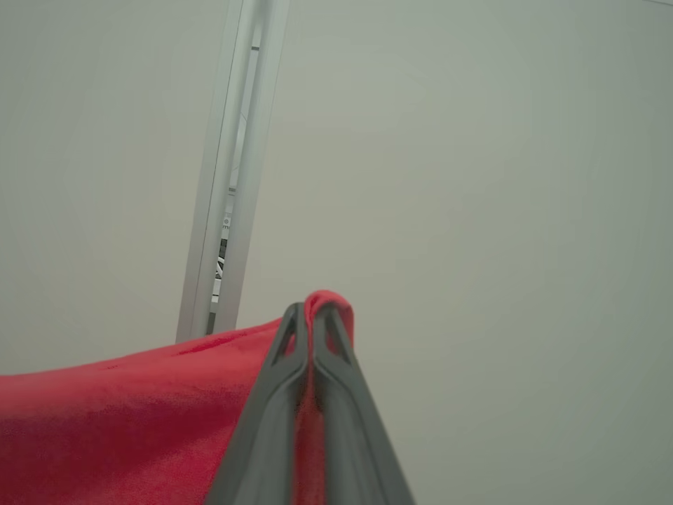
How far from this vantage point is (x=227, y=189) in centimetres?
42.6

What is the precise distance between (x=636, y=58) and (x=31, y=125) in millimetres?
727

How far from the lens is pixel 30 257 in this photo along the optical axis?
0.420 metres

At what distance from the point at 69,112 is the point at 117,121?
6.7 centimetres

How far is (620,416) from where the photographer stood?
39.9cm

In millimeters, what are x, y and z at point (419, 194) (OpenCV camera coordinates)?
(98, -68, 430)

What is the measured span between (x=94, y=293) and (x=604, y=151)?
0.636 meters

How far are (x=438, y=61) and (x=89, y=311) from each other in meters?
0.536

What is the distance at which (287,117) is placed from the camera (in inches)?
17.31

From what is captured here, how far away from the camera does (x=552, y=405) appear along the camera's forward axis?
0.406 m

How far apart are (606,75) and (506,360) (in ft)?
1.113

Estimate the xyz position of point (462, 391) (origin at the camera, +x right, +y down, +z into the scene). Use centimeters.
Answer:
(15.0, 16.7, 41.5)

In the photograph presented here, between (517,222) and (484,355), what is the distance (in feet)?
0.523

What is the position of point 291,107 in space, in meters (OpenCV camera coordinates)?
(-0.056, -0.178, 0.440)

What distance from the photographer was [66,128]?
0.419 metres

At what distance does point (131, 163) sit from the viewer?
0.421 metres

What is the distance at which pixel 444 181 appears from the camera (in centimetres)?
42.8

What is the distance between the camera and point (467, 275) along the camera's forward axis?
1.384 ft
